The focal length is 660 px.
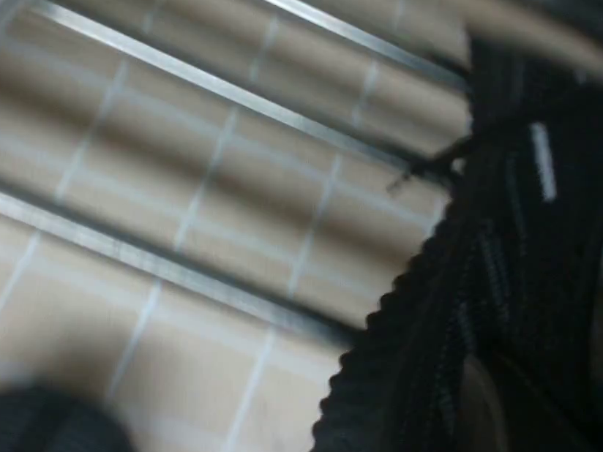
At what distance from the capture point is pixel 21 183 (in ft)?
0.821

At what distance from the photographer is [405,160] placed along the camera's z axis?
299mm

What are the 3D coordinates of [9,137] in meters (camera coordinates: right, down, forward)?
(-0.114, -0.034, 0.253)

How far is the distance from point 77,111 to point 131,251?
0.061m

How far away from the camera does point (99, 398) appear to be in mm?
239

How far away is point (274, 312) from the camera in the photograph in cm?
26.6

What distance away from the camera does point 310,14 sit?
306 mm

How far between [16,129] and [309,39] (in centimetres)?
13.2

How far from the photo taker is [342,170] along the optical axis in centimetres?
29.0

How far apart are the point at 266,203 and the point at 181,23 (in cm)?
8.7

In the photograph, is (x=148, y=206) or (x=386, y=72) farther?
(x=386, y=72)

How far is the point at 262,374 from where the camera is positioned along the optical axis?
0.847 ft

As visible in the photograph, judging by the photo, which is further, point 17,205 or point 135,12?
point 135,12

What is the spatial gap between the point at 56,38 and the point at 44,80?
19 mm

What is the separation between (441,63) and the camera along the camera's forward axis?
0.318m

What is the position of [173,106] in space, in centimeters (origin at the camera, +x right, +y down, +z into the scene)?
(-5.3, -5.0, 27.5)

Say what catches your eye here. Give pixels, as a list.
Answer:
- white dash (544, 162)

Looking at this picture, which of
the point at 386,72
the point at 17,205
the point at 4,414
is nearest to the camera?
the point at 4,414
